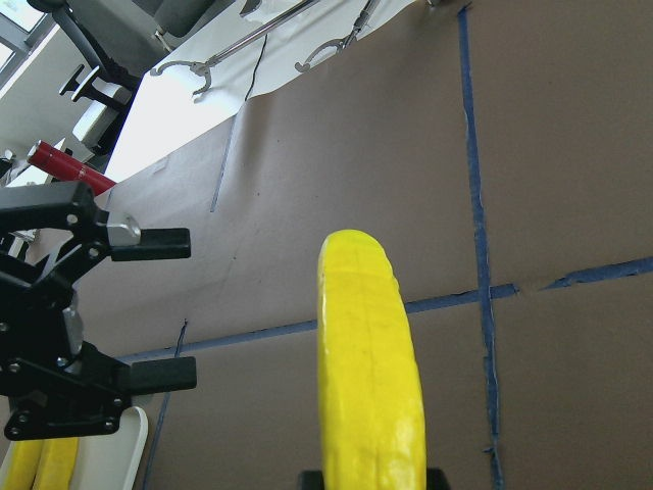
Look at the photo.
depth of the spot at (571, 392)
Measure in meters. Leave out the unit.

0.296

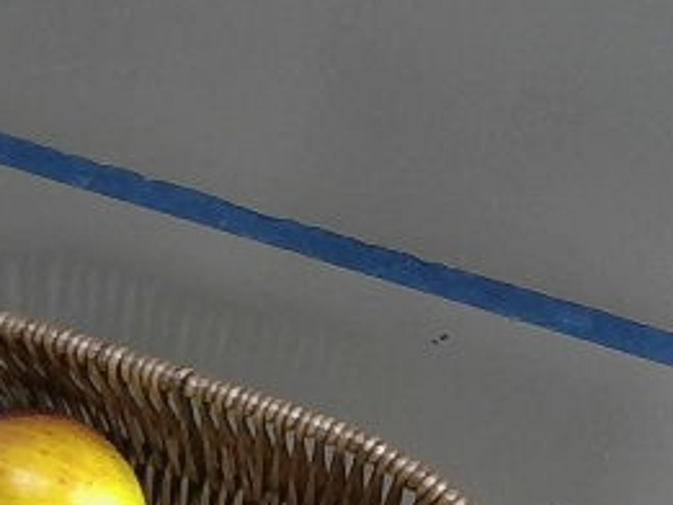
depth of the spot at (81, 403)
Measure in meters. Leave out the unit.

0.374

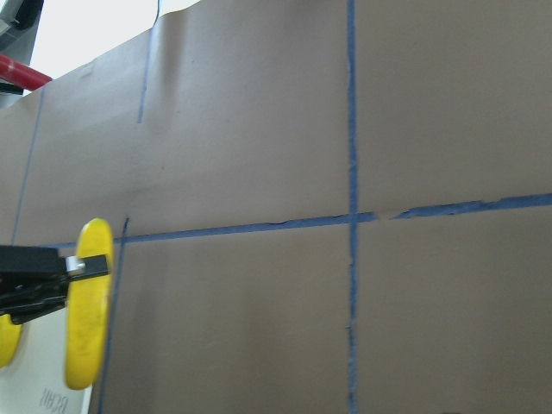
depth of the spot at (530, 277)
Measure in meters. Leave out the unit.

0.325

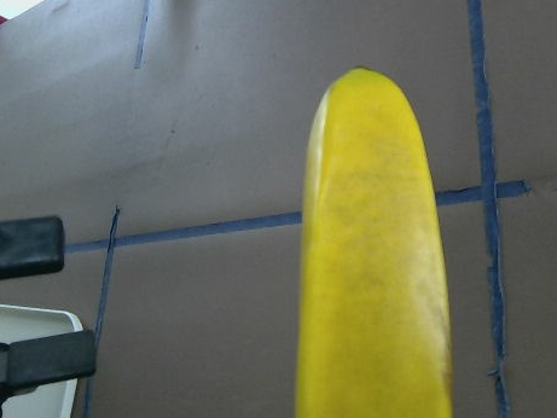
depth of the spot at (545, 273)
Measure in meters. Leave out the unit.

0.322

